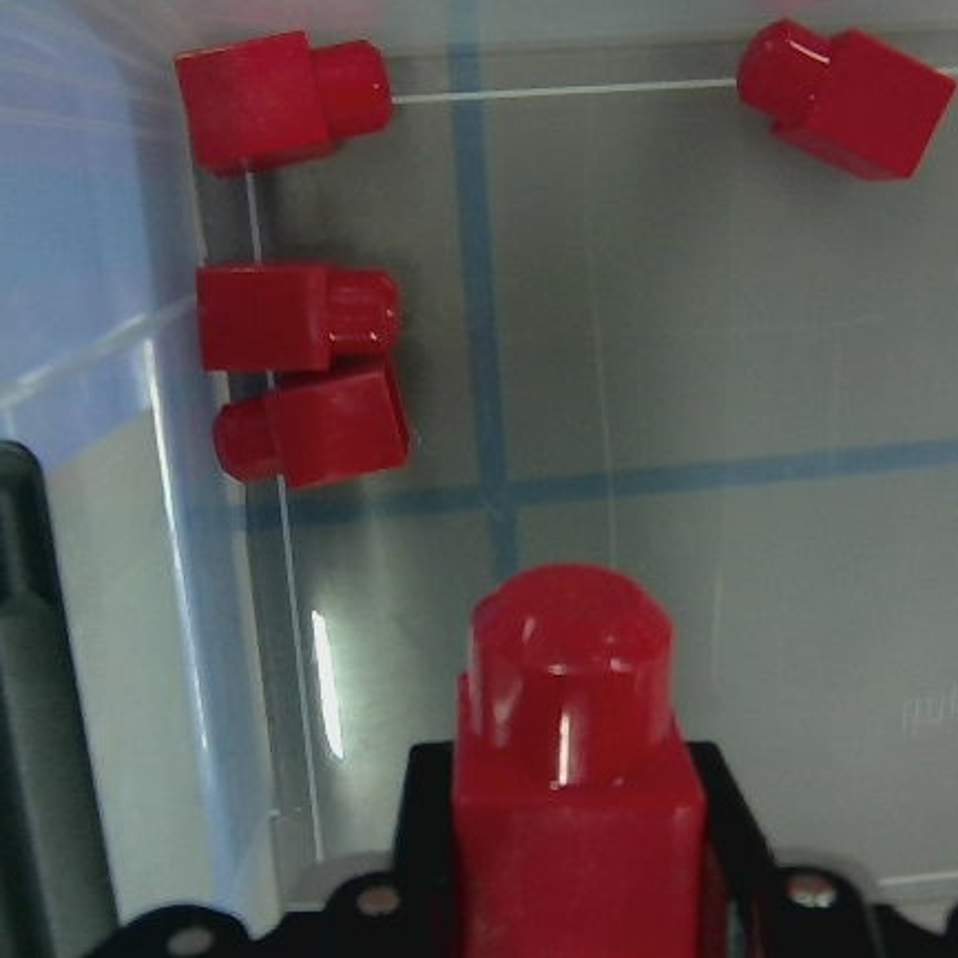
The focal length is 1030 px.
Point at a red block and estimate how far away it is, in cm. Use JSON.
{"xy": [578, 797], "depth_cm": 13.5}
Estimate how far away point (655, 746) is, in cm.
14.2
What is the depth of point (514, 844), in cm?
13.5
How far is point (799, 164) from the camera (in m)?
0.338
